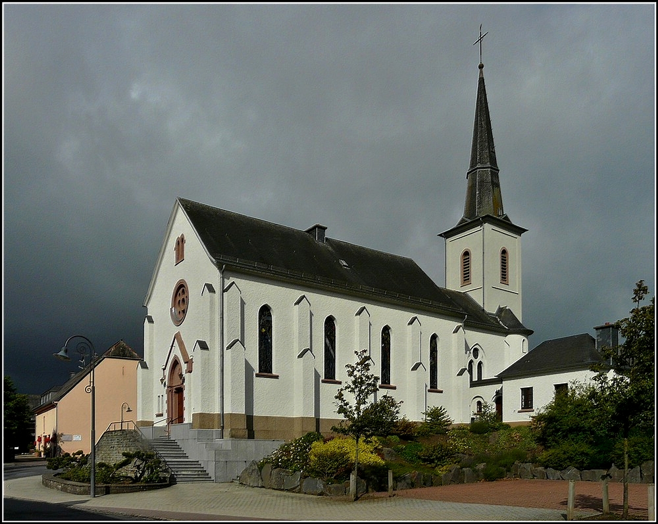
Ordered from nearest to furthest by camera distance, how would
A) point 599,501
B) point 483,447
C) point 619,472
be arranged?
1. point 599,501
2. point 619,472
3. point 483,447

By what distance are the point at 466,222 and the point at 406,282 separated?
10834mm

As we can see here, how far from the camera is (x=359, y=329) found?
33.1 m

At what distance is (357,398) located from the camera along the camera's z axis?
20.5 meters

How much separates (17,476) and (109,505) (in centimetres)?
1626

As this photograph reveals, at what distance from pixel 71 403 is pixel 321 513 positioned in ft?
129

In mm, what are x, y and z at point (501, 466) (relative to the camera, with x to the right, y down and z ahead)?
(7140, 8491, 25766)

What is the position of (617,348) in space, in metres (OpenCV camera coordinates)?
(7.25, 2.17, 15.61)

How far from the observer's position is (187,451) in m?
27.2

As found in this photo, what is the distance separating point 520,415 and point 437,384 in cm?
492

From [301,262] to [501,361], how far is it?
17.1 metres

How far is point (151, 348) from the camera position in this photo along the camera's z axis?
33656mm

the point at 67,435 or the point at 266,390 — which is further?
the point at 67,435

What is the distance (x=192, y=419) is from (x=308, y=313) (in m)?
7.46

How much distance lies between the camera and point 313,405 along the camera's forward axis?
30078mm

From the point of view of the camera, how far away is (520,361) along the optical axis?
37.5 metres

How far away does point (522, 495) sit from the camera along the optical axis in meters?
20.0

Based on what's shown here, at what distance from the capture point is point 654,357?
14.5m

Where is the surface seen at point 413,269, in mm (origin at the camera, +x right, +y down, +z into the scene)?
(5626, 482, 41312)

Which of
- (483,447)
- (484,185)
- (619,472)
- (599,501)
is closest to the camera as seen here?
(599,501)

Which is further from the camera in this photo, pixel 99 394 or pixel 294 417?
pixel 99 394

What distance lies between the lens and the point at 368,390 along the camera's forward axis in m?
20.4
